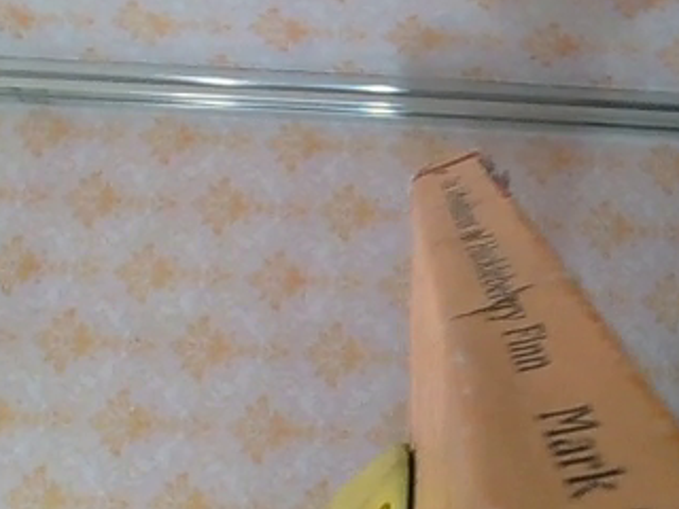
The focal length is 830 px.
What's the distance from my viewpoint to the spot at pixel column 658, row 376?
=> Approximately 71.2 centimetres
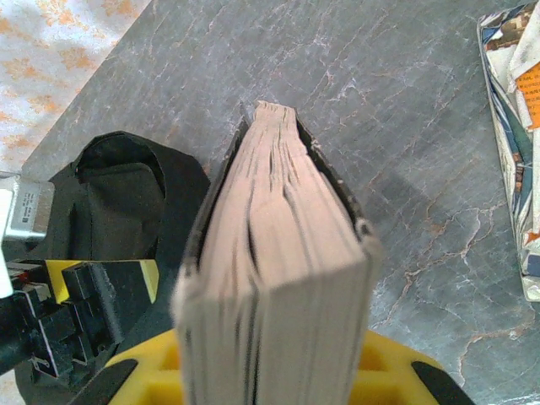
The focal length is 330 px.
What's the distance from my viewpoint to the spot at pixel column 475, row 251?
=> Approximately 26.3 centimetres
